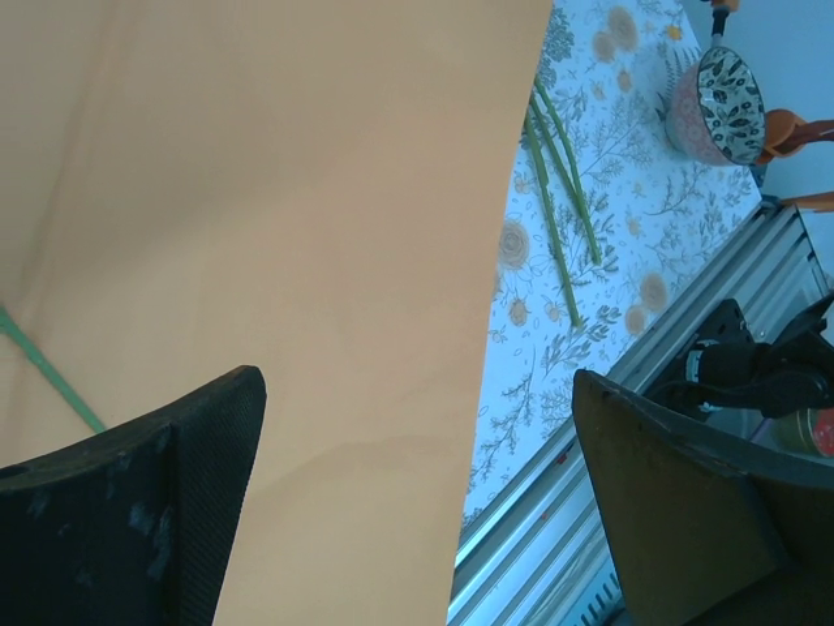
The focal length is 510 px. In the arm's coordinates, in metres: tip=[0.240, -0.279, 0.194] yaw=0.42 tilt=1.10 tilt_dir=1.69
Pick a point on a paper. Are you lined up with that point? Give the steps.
Paper: at (262, 183)
Spot straight below the gripper: (269, 386)
Gap right in the picture ~ -0.011 m
Gap up in the picture ~ 0.124 m
Picture right, in the arm's axes = (cos(yaw), sin(yaw)) = (cos(0.42), sin(0.42)) = (0.913, 0.408)
Picture up, in the arm's axes = (-sin(yaw), cos(yaw)) = (-0.408, 0.913)
Move = gap right * picture right + gap up * picture up = -0.011 * (0.913, 0.408) + 0.124 * (-0.408, 0.913) = (-0.061, 0.109) m
New position = tip + move = (0.240, -0.279) + (-0.061, 0.109) = (0.179, -0.170) m
Distance to move = sqrt((-0.061)**2 + 0.109**2) = 0.125 m
Lined up (within 0.02 m)? 0.125 >= 0.02, so no
